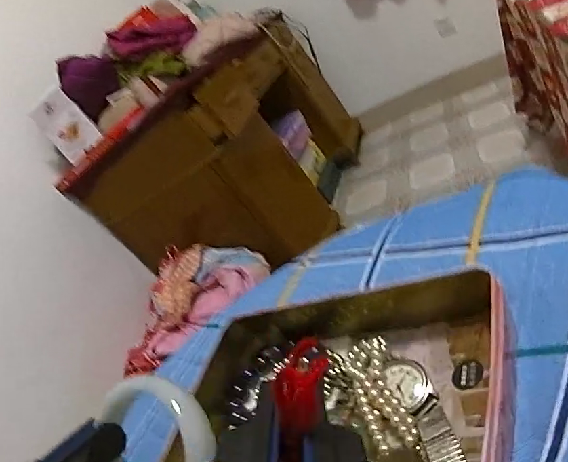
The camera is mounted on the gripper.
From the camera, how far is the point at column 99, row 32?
It's roughly 65.7 in from the lens.
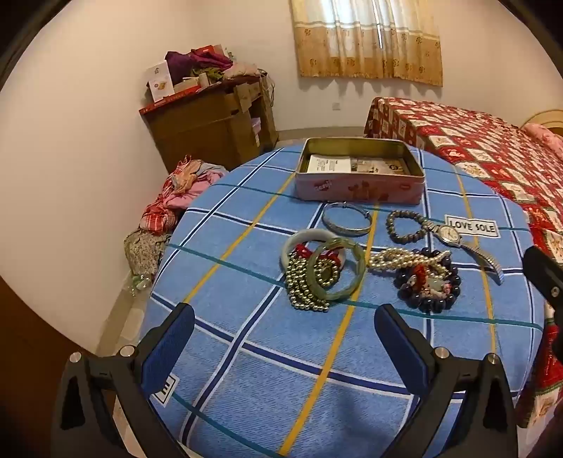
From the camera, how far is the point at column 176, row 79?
It's roughly 37.8 in from the lens.
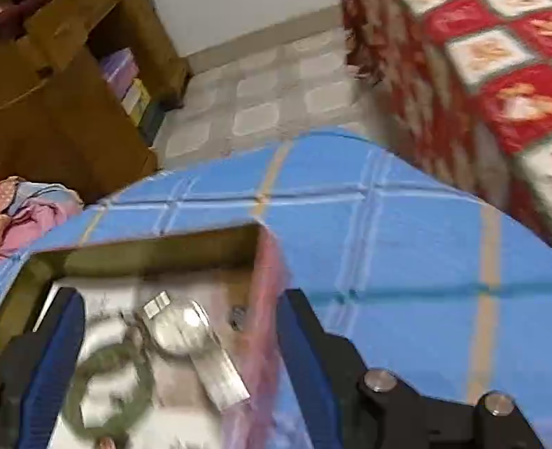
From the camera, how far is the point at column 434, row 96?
It's roughly 22.7 in from the lens.
